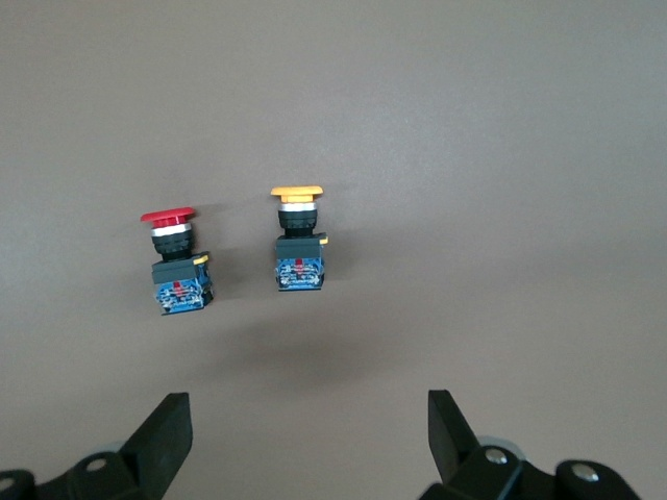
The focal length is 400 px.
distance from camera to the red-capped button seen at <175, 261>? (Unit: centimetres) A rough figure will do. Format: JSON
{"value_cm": 30}
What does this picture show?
Two push-button switches with blue bases, one with a red cap and one with a yellow-orange cap, lie on a plain grey surface in front of two black gripper fingers.
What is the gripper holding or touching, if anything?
Nothing
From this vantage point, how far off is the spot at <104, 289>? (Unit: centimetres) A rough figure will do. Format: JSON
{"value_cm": 33}
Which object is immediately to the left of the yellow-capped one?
The red-capped push button
